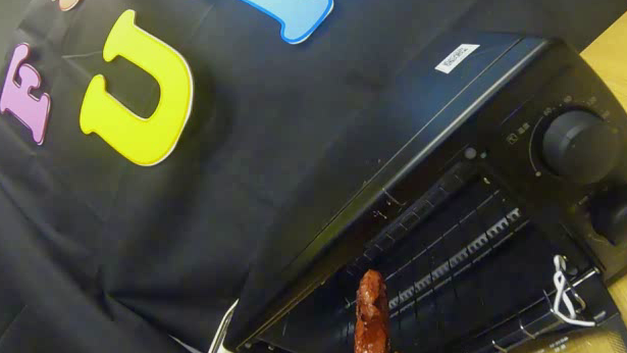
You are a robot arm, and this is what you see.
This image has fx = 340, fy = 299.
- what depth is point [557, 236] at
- 146 mm
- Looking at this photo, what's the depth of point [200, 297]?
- 764 mm
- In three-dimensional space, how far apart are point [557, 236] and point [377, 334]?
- 126 mm
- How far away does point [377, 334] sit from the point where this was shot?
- 104 mm
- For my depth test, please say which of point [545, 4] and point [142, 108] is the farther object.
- Point [142, 108]
